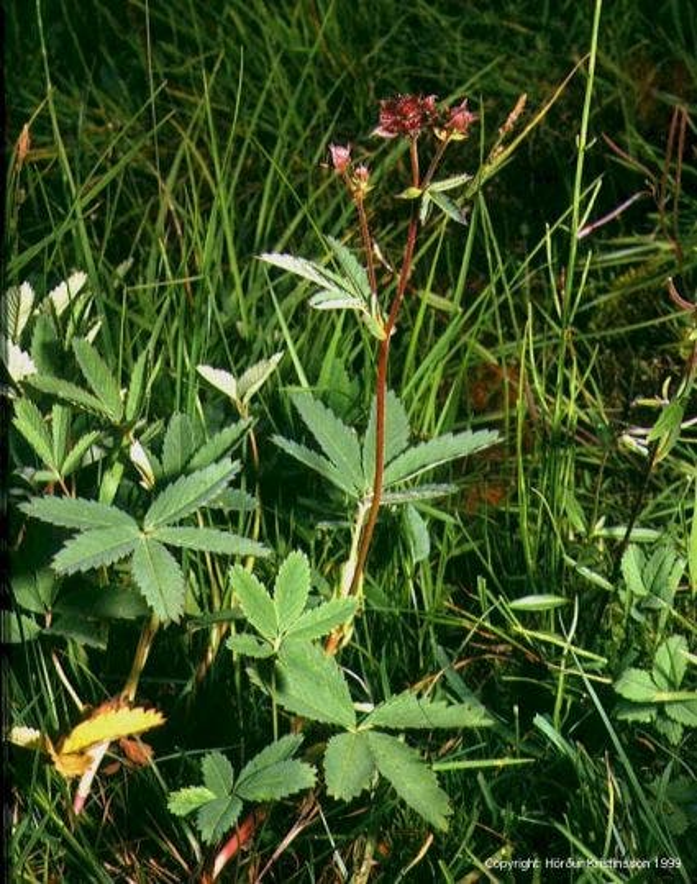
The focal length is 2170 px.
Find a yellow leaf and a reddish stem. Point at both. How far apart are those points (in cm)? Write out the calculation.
Yellow leaf: pixel (110, 727), depth ≈ 100.9 cm
Reddish stem: pixel (382, 382), depth ≈ 102.1 cm
Difference across the image ≈ 20.4 cm
Depth difference = 102.1 - 100.9 = 1.2 cm
Total distance = sqrt(difference across the image^2 + depth difference^2) = sqrt(20.4^2 + 1.2^2) = 20.4 cm
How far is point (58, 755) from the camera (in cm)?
101.4
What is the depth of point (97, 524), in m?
1.016
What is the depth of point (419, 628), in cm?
113.5
